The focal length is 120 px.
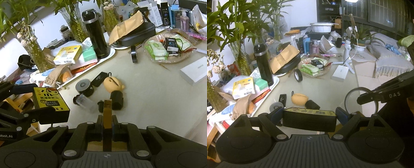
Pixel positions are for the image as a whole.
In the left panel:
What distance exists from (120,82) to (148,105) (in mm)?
115

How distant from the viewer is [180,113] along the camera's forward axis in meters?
0.28

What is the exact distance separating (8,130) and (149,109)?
0.33 m

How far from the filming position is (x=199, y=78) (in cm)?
31.3

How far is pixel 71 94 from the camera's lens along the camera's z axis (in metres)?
0.48

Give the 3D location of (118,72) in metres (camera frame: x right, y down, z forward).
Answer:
(0.059, -0.047, 0.489)

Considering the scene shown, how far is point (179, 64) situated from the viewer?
1.340ft

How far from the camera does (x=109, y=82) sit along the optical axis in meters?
0.40

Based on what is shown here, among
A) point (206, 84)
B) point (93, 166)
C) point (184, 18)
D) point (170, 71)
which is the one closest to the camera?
point (93, 166)

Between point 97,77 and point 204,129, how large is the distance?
41.1 centimetres

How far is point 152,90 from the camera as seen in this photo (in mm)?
372

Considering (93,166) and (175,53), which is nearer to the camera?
(93,166)

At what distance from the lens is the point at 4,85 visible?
188 millimetres

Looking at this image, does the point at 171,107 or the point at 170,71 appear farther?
the point at 170,71

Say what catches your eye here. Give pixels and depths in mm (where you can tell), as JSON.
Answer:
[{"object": "pale tabletop", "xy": [150, 92], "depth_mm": 370}, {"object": "grey-topped black spool", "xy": [84, 87], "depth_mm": 420}, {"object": "white tray", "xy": [108, 55], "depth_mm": 592}, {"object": "black flask", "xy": [96, 35], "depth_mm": 514}, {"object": "white power bank", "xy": [198, 71], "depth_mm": 331}, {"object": "clear cylinder", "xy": [84, 101]}]

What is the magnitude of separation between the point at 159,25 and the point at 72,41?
531mm

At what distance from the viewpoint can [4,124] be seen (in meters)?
0.10

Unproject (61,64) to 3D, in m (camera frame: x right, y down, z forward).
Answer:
(-0.190, -0.088, 0.533)
